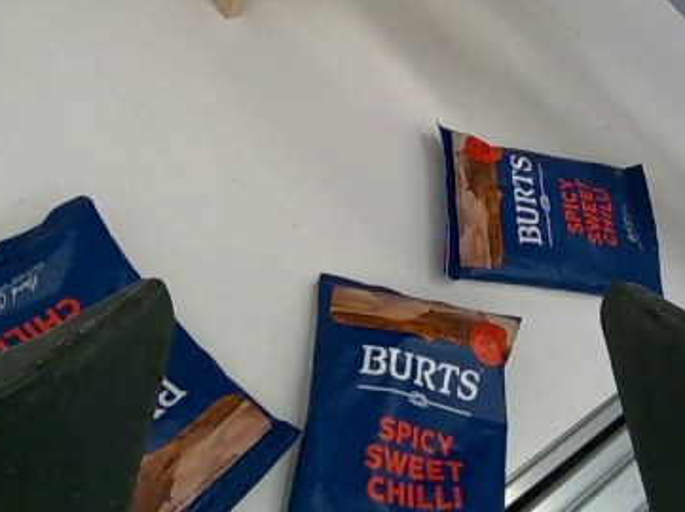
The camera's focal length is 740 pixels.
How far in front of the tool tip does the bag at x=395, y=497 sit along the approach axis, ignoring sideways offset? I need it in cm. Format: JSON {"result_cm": 5.5}
